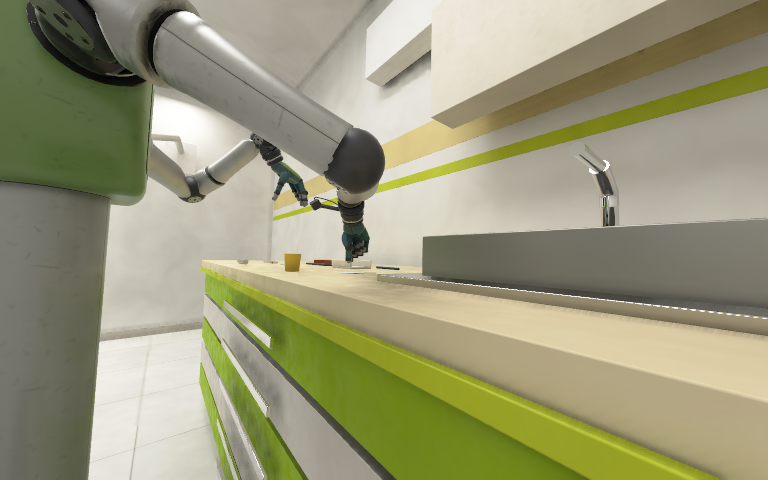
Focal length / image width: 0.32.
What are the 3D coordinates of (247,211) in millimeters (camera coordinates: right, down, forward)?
(-1864, -389, 3693)

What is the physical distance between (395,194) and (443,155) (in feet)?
1.420

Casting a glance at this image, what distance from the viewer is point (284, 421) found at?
0.566 m

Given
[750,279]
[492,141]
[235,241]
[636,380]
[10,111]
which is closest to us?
[636,380]

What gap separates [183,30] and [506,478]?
53.8 cm

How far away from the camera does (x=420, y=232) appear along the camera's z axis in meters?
1.634

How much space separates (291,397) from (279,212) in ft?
11.293

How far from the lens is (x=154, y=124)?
3.102 m

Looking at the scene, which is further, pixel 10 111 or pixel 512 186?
pixel 512 186

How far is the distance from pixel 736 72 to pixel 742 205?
1.214 ft

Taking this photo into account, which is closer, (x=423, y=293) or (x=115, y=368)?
(x=423, y=293)

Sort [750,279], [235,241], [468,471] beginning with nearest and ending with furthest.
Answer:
[468,471], [750,279], [235,241]

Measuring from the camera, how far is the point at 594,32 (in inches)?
29.01

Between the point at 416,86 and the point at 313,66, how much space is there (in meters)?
1.837

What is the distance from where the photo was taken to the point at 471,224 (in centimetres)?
136.5

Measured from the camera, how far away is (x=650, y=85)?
0.879 m

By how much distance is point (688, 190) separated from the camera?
0.803m

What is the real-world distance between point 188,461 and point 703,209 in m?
2.141

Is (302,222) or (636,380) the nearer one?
(636,380)

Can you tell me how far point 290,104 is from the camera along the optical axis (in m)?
0.341

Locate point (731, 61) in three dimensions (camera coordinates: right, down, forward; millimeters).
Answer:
(968, -497, 754)

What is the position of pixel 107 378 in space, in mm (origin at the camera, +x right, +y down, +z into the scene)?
(-2019, 1011, 1975)

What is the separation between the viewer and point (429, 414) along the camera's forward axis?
10.70 inches
